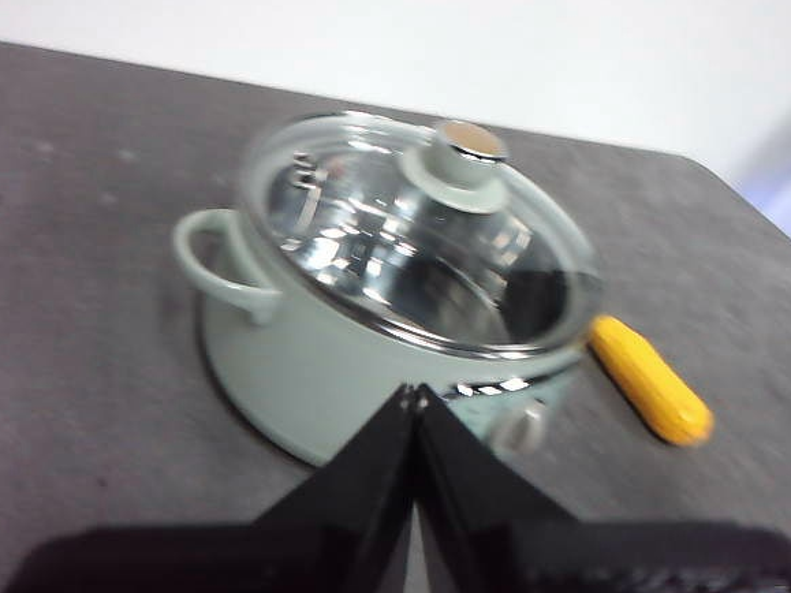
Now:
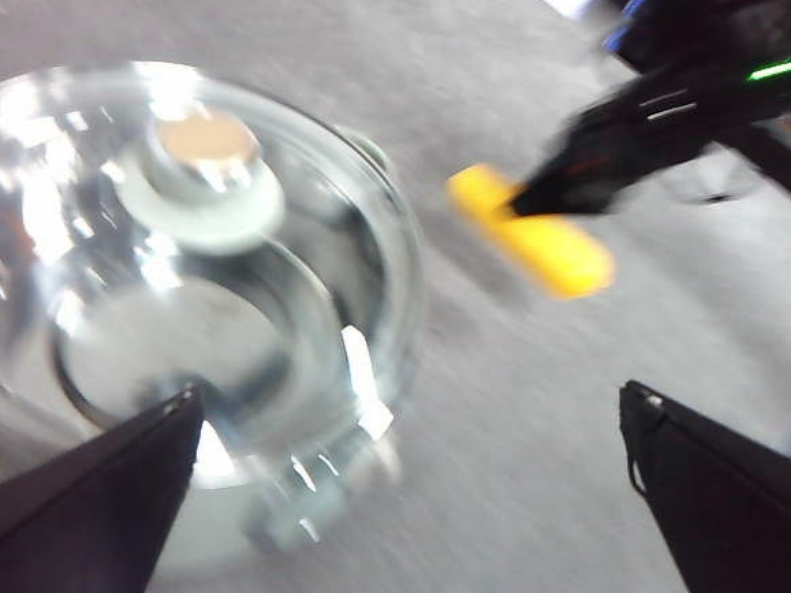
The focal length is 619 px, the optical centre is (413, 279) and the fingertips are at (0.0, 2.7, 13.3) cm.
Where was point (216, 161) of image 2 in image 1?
[473, 150]
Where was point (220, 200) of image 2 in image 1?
[466, 178]
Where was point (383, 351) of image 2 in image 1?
[549, 342]
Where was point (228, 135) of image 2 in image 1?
[485, 143]
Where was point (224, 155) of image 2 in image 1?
[480, 151]
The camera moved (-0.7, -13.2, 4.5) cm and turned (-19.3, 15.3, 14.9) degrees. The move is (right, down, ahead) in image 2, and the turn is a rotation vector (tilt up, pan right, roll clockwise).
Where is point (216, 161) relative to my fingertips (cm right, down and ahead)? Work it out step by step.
Match in image 1: (473, 150)
Lens distortion: small
Without the rotation = (473, 150) rotated by (19.3, -15.3, -14.9) degrees = (231, -88)
Shift in y = -88 - 161 = -249 px
Pixels from centre = -88 - 279 = -367 px
Depth = (focal length * move down - pixels from centre * move ahead) / shift = (619 * (-13.2) - (-367) * 4.5) / (-249) = (-8170.8 - (-1651.5)) / (-249) = -6519.3 / (-249) = 26.2 cm
Right of the camera = (x - centre x) * depth / focal length = (216 - 413) * 26.2 / 619 = -8.3 cm
Down from the camera = (y - centre y) * depth / focal length = (161 - 279) * 26.2 / 619 = -5.0 cm
From the fingertips = (right, down, depth) - fingertips = (-8.3, -5.0, 26.2) - (0.0, 2.7, 13.3) = (-8.3, -7.7, 12.9) cm
Would closing now pinch that exact spot? no
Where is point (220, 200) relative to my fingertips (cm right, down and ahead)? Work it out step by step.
Match in image 1: (466, 178)
Lens distortion: small
Without the rotation = (466, 178) rotated by (19.3, -15.3, -14.9) degrees = (233, -50)
Shift in y = -50 - 200 = -250 px
Pixels from centre = -50 - 279 = -329 px
Depth = (focal length * move down - pixels from centre * move ahead) / shift = (619 * (-13.2) - (-329) * 4.5) / (-250) = (-8170.8 - (-1480.5)) / (-250) = -6690.3 / (-250) = 26.8 cm
Right of the camera = (x - centre x) * depth / focal length = (220 - 413) * 26.8 / 619 = -8.4 cm
Down from the camera = (y - centre y) * depth / focal length = (200 - 279) * 26.8 / 619 = -3.4 cm
From the fingertips = (right, down, depth) - fingertips = (-8.4, -3.4, 26.8) - (0.0, 2.7, 13.3) = (-8.4, -6.1, 13.5) cm
Would closing now pinch that exact spot? no
